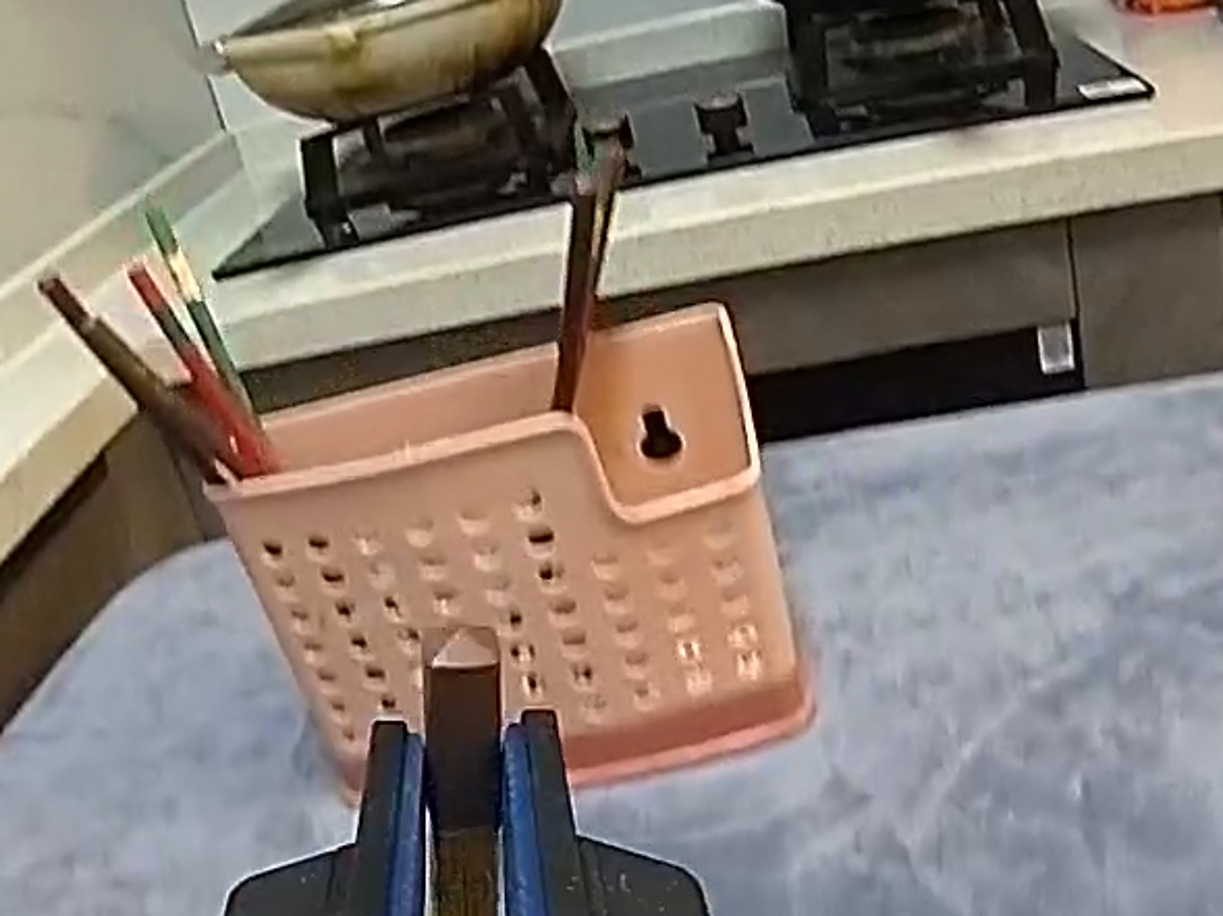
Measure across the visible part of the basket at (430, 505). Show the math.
Physical span ≈ 18.0 cm
Opposite edges: (276, 635), (766, 517)
Span in the image = √((766 − 276)² + (635 − 517)²) = 504 px
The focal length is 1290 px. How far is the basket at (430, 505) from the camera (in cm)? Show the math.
Depth = focal length × physical span / span in the image = 1290 × 18.0 / 504 = 46.1 cm
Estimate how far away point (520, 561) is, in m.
0.431
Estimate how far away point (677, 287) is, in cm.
87.3
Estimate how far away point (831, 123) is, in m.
0.960
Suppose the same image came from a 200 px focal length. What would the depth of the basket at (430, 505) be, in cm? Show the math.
Depth = focal length × physical span / span in the image = 200 × 18.0 / 504 = 7.1 cm
